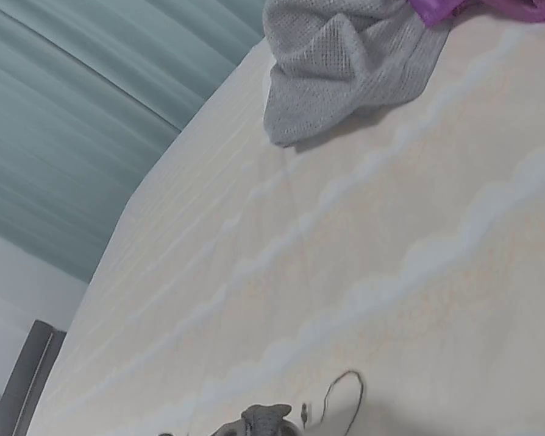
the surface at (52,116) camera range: 56.7 in
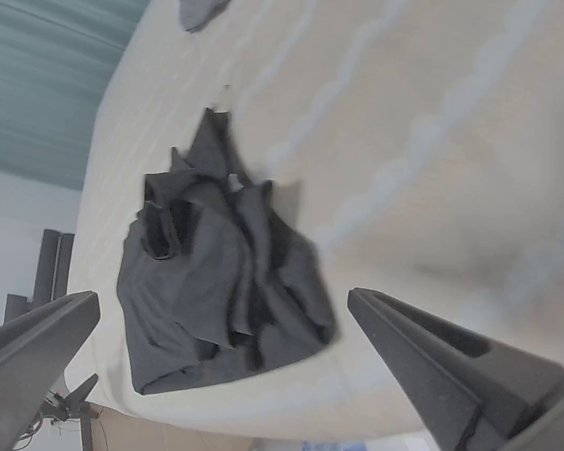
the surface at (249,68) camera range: 9.7 in
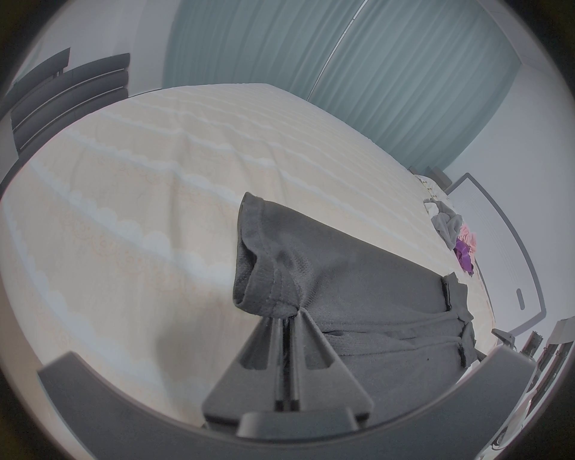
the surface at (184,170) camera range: 5.3 in
